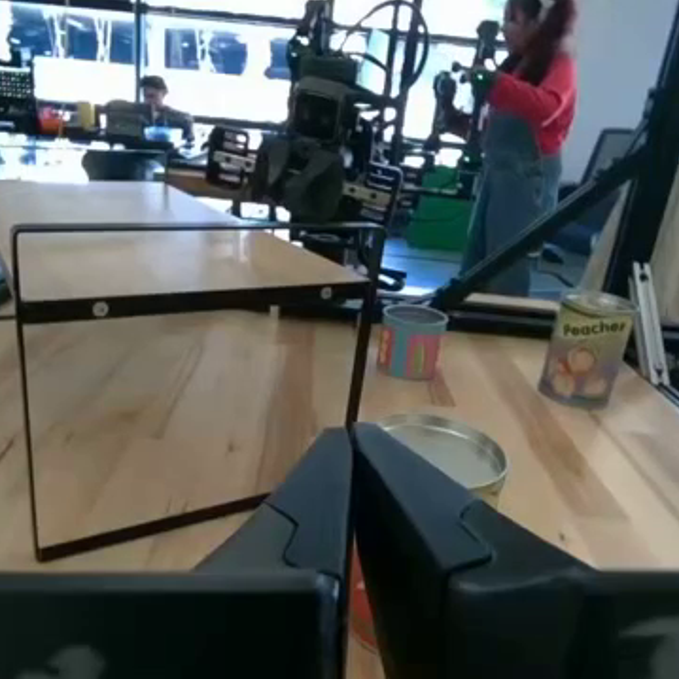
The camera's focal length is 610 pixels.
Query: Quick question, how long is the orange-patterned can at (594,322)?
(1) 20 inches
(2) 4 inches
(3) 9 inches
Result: (2)
